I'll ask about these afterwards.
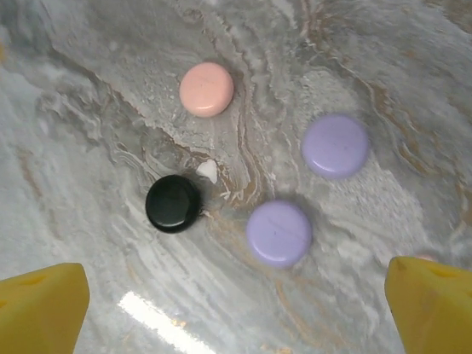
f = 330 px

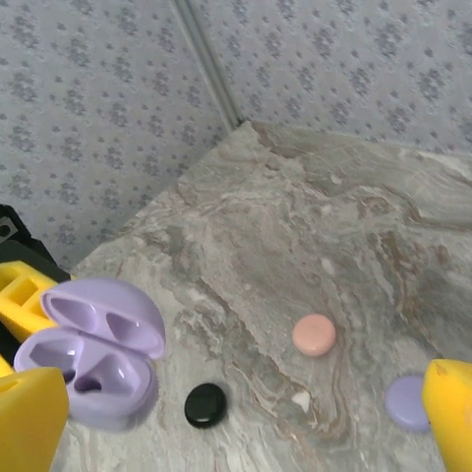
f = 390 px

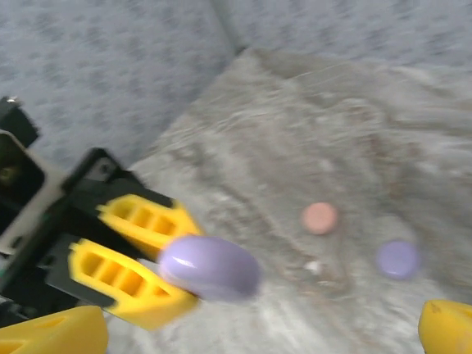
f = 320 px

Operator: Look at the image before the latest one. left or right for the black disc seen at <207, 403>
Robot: left
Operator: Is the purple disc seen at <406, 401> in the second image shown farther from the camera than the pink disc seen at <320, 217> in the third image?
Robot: no
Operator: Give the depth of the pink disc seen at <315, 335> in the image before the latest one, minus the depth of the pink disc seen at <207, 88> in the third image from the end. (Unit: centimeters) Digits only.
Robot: 13.9
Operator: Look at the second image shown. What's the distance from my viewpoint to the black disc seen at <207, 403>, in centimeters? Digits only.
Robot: 42.1
